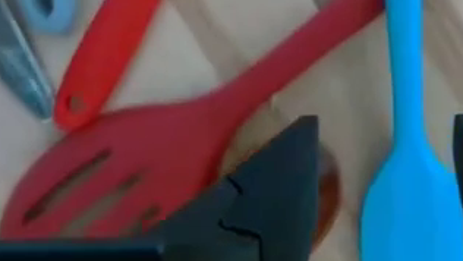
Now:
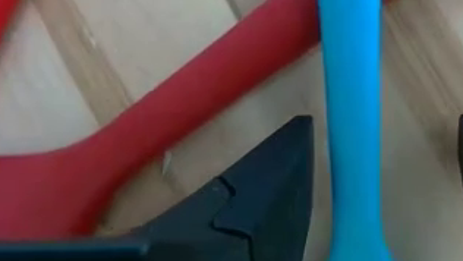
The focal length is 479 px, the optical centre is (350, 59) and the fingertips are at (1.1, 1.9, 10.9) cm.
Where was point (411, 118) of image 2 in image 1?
[433, 65]
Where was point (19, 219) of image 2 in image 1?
[170, 152]
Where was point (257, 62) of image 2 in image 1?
[337, 32]
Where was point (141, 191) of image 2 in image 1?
[255, 123]
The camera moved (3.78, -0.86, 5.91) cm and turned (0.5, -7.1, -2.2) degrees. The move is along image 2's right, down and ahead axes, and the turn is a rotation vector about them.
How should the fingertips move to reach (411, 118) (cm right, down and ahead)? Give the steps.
Match in image 1: (433, 65)
Lens distortion: small
Without the rotation = (433, 65) rotated by (-0.5, 7.1, 2.2) degrees = (495, 74)
Parallax in x = 495 - 411 = 84 px
Pixels from centre = 495 - 350 = 145 px
Depth = (focal length * move right - pixels from centre * move ahead) / parallax = (479 * 3.78 - 145 * 5.91) / 84 = (1810.62 - 856.95) / 84 = 953.67 / 84 = 11.4 cm
Right of the camera = (x - centre x) * depth / focal length = (411 - 350) * 11.4 / 479 = 1.5 cm
Down from the camera = (y - centre y) * depth / focal length = (118 - 59) * 11.4 / 479 = 1.4 cm
Offset = (right, down, depth) - fingertips = (1.5, 1.4, 11.4) - (1.1, 1.9, 10.9) = (0.4, -0.5, 0.5) cm
Between the fingers? maybe
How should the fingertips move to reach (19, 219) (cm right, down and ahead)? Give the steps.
Match in image 1: (170, 152)
Lens distortion: small
Without the rotation = (170, 152) rotated by (-0.5, 7.1, 2.2) degrees = (231, 147)
Parallax in x = 231 - 19 = 212 px
Pixels from centre = 231 - 350 = -119 px
Depth = (focal length * move right - pixels from centre * move ahead) / parallax = (479 * 3.78 - (-119) * 5.91) / 212 = (1810.62 - (-703.29)) / 212 = 2513.91 / 212 = 11.9 cm
Right of the camera ≈ -8.4 cm
Down from the camera ≈ 4.0 cm
Offset = (right, down, depth) - fingertips = (-8.4, 4.0, 11.9) - (1.1, 1.9, 10.9) = (-9.5, 2.1, 1.0) cm
Between the fingers? no
